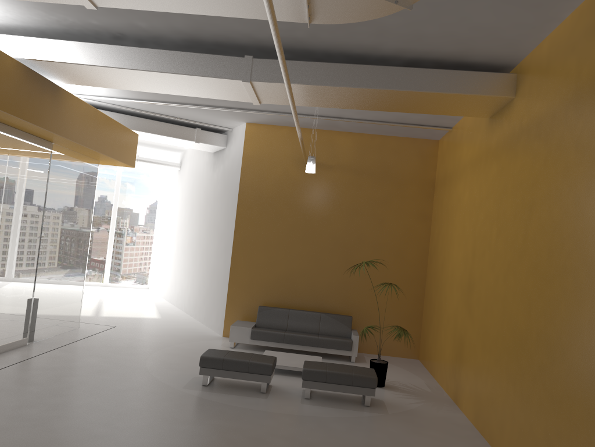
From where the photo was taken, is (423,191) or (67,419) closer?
(67,419)

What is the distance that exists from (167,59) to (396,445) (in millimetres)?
5316

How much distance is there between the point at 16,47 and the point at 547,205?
260 inches

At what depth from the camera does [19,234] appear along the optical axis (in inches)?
306

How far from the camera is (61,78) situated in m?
7.36

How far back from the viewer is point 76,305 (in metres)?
9.80

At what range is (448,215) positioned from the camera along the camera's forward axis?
29.8 ft

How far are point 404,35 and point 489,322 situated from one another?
357 cm

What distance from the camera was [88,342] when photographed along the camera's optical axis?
350 inches

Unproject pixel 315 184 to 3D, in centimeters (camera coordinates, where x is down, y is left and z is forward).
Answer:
(-82, -38, 1073)

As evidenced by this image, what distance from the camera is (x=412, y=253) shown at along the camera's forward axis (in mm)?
10550

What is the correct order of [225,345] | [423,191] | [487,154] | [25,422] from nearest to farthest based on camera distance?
[25,422] → [487,154] → [225,345] → [423,191]

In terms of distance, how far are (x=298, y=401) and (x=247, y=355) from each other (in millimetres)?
997

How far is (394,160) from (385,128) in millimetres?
810

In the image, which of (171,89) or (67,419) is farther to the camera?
(171,89)

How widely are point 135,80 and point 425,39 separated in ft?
12.6

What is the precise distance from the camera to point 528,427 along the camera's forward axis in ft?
16.1

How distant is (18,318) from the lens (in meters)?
7.98

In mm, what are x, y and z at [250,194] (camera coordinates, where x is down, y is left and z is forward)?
(-615, 980, 10797)

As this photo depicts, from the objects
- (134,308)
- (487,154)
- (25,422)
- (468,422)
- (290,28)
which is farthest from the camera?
(134,308)

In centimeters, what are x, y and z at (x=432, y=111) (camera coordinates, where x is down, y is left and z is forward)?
(-155, -186, 713)

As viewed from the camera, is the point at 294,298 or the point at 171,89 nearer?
the point at 171,89

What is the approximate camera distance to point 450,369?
7.93 meters
